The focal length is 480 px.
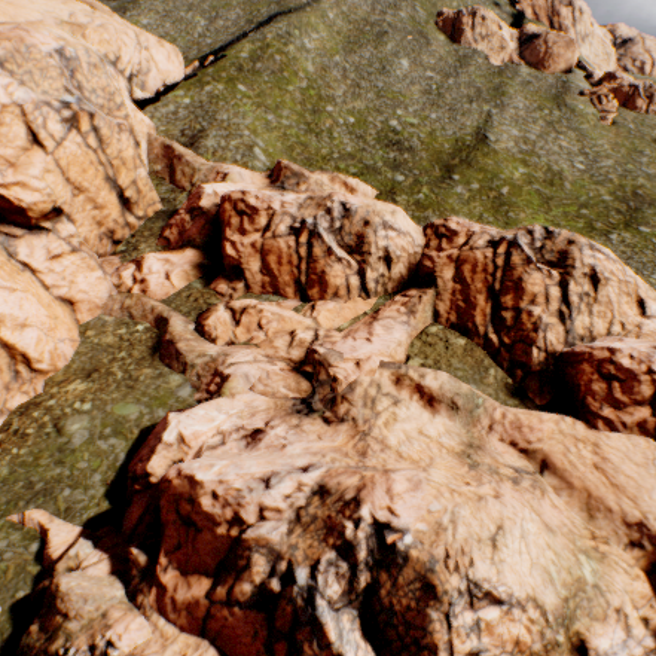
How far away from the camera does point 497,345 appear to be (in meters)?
33.9

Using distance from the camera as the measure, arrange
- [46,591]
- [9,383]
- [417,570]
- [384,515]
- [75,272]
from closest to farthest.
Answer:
[417,570] → [384,515] → [46,591] → [9,383] → [75,272]

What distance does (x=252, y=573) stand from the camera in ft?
61.4

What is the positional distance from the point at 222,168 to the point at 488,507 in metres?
42.6

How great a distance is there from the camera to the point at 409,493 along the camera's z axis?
1963 cm

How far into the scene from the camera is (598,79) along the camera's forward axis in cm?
7476

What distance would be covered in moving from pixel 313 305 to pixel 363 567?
75.4 feet

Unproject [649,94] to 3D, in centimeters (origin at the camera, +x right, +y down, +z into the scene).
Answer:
(5049, -3660, 6986)

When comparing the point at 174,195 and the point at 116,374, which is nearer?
the point at 116,374

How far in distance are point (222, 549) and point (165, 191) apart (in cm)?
3981

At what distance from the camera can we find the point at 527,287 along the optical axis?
3416 centimetres

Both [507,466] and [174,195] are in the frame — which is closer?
[507,466]

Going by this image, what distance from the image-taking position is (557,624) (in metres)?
17.4

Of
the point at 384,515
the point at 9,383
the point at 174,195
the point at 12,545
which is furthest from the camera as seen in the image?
the point at 174,195

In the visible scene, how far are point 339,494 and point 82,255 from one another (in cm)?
2873

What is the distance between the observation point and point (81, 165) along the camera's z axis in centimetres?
3786

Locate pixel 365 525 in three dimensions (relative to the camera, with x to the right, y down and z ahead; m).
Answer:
(1.50, 7.54, 18.23)

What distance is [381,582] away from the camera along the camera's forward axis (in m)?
17.7

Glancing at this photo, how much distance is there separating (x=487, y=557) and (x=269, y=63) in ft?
221

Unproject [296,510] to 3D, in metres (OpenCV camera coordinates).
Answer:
(-1.19, 7.56, 20.00)

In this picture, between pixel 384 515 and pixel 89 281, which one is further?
pixel 89 281

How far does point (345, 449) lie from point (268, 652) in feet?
30.9

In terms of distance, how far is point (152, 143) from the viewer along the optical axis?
174ft
